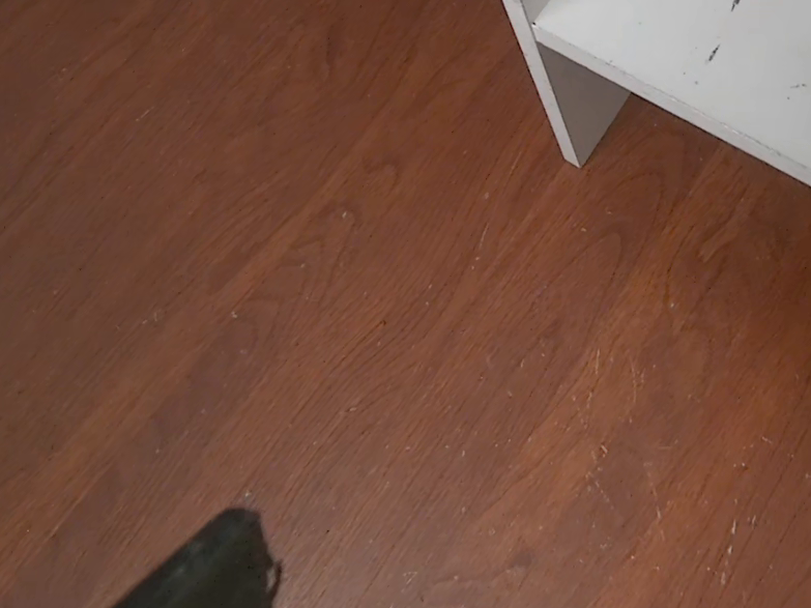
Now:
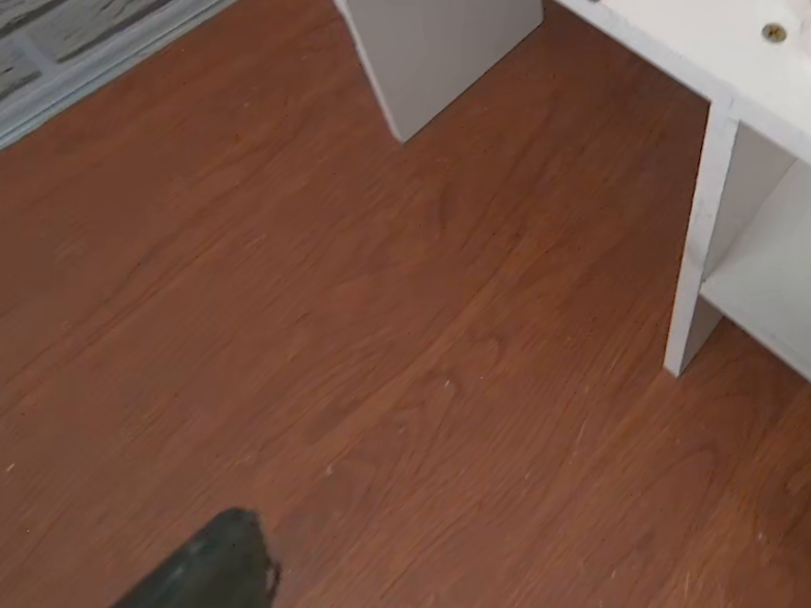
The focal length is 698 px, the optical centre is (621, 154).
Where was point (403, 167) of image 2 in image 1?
[286, 16]
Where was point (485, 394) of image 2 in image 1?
[382, 217]
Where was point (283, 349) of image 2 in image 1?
[179, 209]
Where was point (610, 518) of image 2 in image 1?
[517, 312]
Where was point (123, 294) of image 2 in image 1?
[21, 186]
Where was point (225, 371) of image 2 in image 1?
[124, 239]
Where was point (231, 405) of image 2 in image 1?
[133, 269]
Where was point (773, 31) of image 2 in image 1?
out of view
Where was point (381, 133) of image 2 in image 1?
out of view
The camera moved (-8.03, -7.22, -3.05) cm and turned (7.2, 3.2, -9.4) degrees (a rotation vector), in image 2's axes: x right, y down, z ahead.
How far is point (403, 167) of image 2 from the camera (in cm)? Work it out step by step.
Same point in image 1: (286, 16)
Lens distortion: small, but non-square pixels can throw off triangulation
Estimated depth: about 47.7 cm
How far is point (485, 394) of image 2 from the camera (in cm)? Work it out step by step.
Same point in image 1: (382, 217)
Lens distortion: small, but non-square pixels can throw off triangulation
Estimated depth: about 39.8 cm
